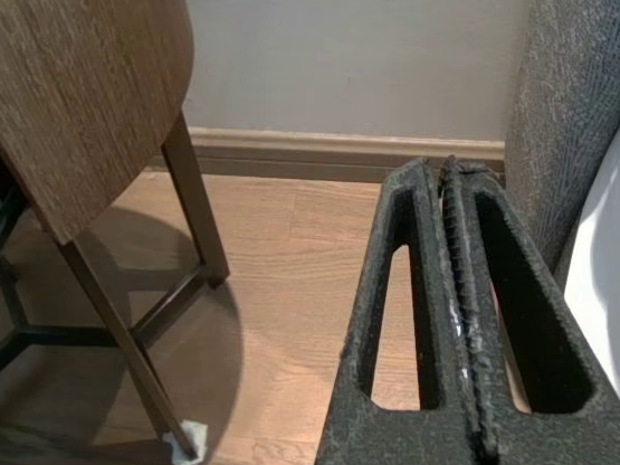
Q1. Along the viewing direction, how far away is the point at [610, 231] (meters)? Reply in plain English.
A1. The distance between the lens and the point at [610, 231] is 0.375m.

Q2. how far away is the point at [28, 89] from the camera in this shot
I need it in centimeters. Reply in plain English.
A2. From where the picture was taken, the point at [28, 89] is about 30.2cm away.

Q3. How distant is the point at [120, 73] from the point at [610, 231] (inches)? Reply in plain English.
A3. Taking depth into account, the point at [610, 231] and the point at [120, 73] are 10.4in apart.

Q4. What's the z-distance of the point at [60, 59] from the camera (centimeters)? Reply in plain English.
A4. The point at [60, 59] sits 30.8cm from the camera.

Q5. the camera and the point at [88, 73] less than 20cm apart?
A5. no

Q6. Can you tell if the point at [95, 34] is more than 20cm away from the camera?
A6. yes

